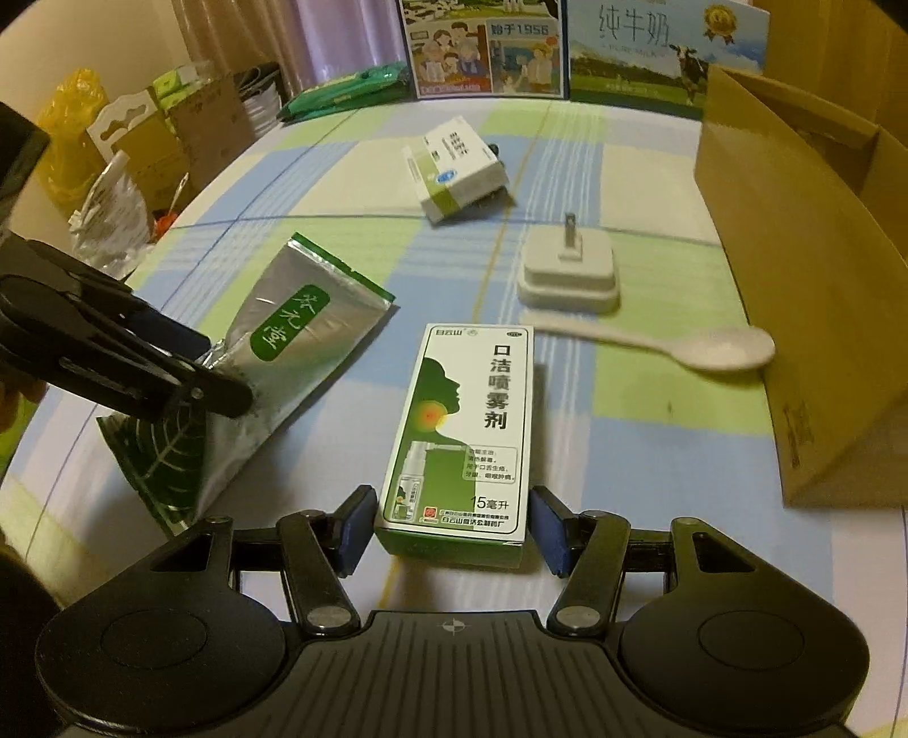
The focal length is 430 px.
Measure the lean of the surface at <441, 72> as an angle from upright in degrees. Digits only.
1
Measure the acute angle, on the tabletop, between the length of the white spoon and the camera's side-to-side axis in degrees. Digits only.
16
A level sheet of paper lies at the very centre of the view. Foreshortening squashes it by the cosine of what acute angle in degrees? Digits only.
38
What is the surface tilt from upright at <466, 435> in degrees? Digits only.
86
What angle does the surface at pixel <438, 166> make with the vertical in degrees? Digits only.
70
